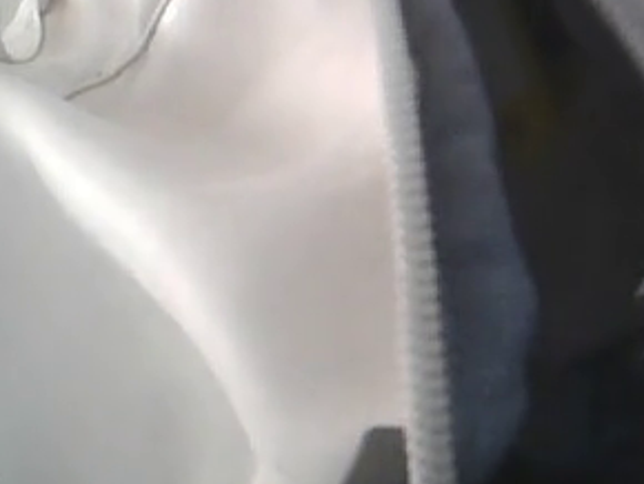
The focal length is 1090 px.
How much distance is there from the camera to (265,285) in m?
0.183

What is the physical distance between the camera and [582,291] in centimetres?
12.8

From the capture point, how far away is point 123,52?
33.8 cm

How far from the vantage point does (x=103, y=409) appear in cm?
25.3

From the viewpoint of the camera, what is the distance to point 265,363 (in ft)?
0.574
